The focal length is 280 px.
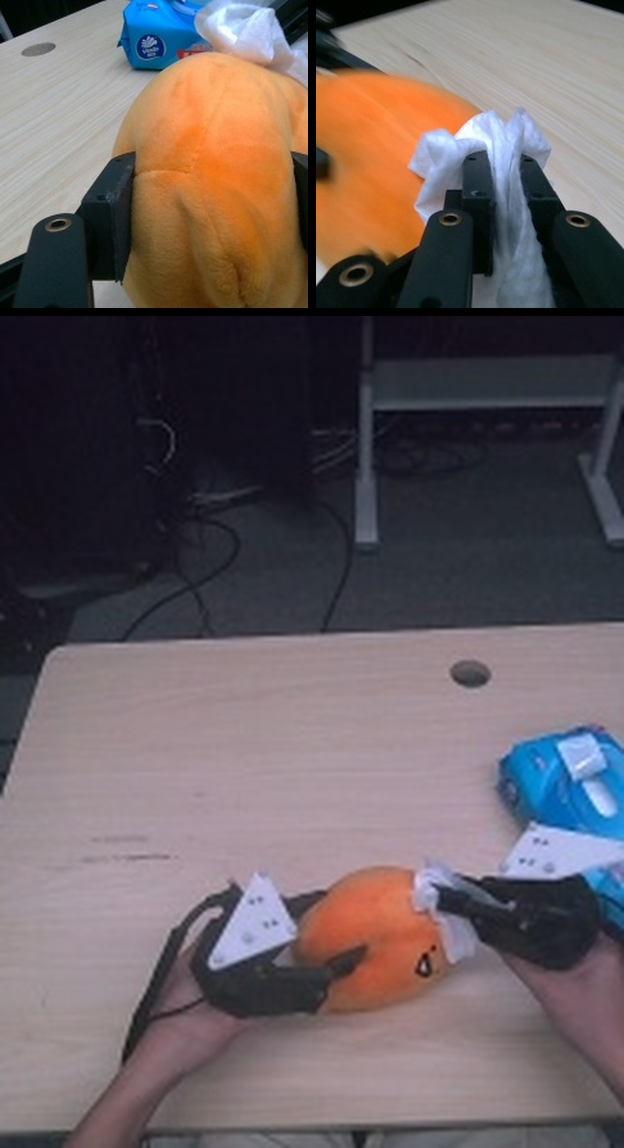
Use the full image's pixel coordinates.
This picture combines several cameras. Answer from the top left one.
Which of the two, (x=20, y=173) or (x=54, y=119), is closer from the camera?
(x=20, y=173)

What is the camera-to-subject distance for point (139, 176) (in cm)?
8.6

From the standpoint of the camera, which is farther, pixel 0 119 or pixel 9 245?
pixel 0 119

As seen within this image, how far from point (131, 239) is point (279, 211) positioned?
44 mm

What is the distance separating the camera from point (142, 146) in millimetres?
89

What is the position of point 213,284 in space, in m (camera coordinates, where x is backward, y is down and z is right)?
(-0.071, 0.034, 0.016)

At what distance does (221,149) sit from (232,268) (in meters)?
0.032

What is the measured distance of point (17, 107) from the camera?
1.059 ft

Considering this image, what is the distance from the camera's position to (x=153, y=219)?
78 mm

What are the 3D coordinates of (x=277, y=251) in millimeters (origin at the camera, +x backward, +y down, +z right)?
(-73, 27, 34)

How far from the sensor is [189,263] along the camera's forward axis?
74mm

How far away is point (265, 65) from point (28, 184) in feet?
0.645

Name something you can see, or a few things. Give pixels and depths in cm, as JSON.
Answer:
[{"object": "wipe", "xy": [249, 32], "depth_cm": 12.1}]

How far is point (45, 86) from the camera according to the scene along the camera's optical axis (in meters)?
0.349

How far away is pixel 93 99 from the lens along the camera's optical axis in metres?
0.314

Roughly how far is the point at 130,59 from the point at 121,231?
0.972ft

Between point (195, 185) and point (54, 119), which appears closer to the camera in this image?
point (195, 185)

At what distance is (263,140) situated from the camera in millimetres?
78
